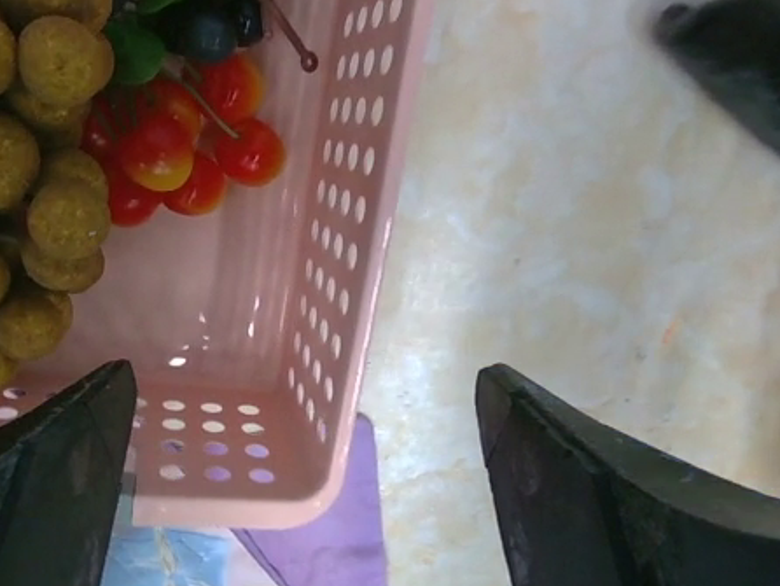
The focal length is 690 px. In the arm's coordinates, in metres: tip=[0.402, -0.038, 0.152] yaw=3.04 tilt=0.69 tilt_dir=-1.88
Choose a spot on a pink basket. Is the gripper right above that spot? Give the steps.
Pink basket: pixel (236, 310)
Going straight down, the gripper lands at: (256, 277)
Error right in the picture ~ -0.009 m
Error up in the picture ~ -0.013 m
Picture right, in the arm's axes = (cos(yaw), sin(yaw)) = (cos(3.04), sin(3.04)) = (-0.995, 0.101)
Picture up, in the arm's axes = (-sin(yaw), cos(yaw)) = (-0.101, -0.995)
Move = error right * picture right + error up * picture up = -0.009 * (-0.995, 0.101) + (-0.013) * (-0.101, -0.995) = (0.010, 0.012) m
Goal = tip + move = (0.402, -0.038) + (0.010, 0.012) = (0.412, -0.026) m
Length of the move = sqrt(0.010**2 + 0.012**2) = 0.016 m
Lined up (within 0.02 m)? 0.016 < 0.02, so yes
